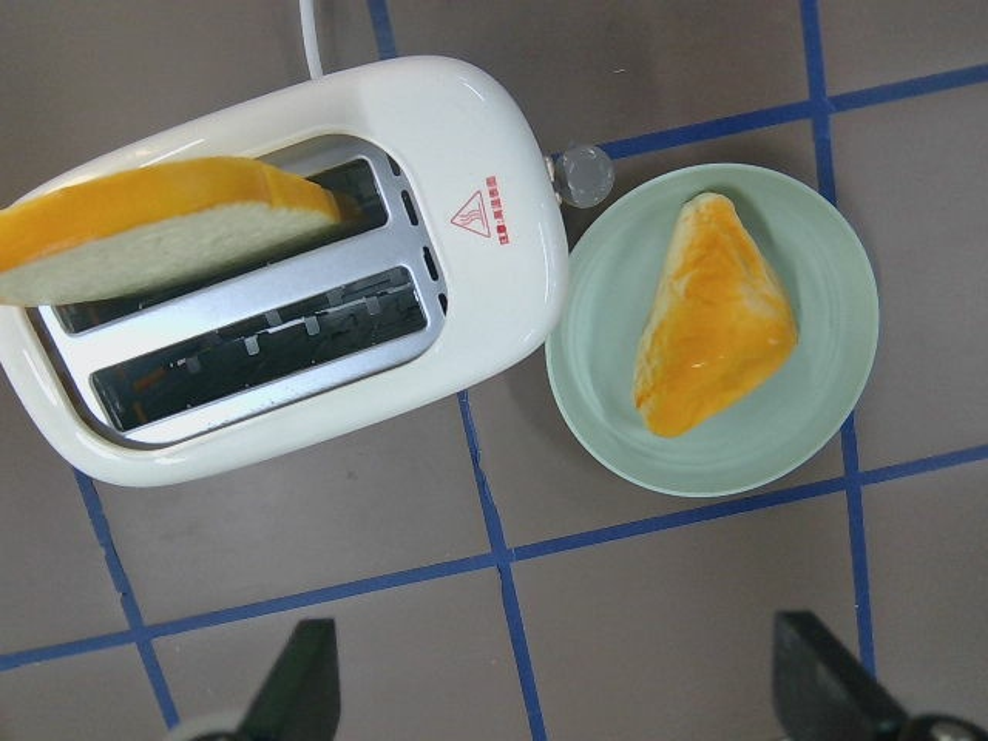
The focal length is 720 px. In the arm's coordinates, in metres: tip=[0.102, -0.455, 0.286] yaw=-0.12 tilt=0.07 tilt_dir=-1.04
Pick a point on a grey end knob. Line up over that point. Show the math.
Grey end knob: pixel (587, 173)
Going straight down, the gripper lands at: (496, 385)
Offset right in the image ≈ 0.033 m
Offset up in the image ≈ 0.112 m
Image right, in the arm's axes = (cos(yaw), sin(yaw)) = (cos(-0.12), sin(-0.12)) = (0.993, -0.120)
Image up, in the arm's axes = (-sin(yaw), cos(yaw)) = (0.120, 0.993)
Move = offset right * image right + offset up * image up = 0.033 * (0.993, -0.120) + 0.112 * (0.120, 0.993) = (0.046, 0.107) m
New position = tip + move = (0.102, -0.455) + (0.046, 0.107) = (0.148, -0.348) m
Length of the move = sqrt(0.046^2 + 0.107^2) = 0.116 m
Lined up to begin with (within 0.02 m)? 0.116 >= 0.02, so no
